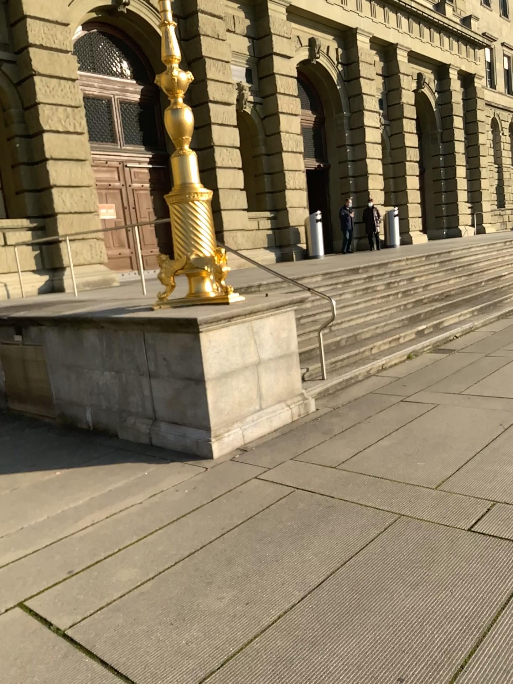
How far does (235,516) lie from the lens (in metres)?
3.40

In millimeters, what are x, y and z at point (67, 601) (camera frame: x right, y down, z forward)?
(-886, 1253, 2693)

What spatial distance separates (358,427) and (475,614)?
2.50 metres

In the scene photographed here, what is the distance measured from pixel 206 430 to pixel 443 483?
1921 mm

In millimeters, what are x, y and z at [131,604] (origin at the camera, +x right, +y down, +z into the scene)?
(-569, 1232, 2621)

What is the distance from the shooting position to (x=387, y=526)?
10.0 ft

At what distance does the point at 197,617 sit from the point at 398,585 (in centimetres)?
89

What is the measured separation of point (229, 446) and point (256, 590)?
2.20m

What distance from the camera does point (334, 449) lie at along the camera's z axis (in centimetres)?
435

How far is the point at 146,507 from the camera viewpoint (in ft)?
12.0

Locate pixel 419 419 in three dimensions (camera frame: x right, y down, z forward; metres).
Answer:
(1.35, 0.70, 4.70)

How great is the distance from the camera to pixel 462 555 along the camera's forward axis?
2701 mm

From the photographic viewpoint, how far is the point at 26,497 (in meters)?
3.94

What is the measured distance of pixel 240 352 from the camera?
4.91 meters

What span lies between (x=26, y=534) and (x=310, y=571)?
1.76 meters

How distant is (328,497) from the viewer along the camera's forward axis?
139 inches

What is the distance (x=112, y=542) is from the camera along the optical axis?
3.23 meters
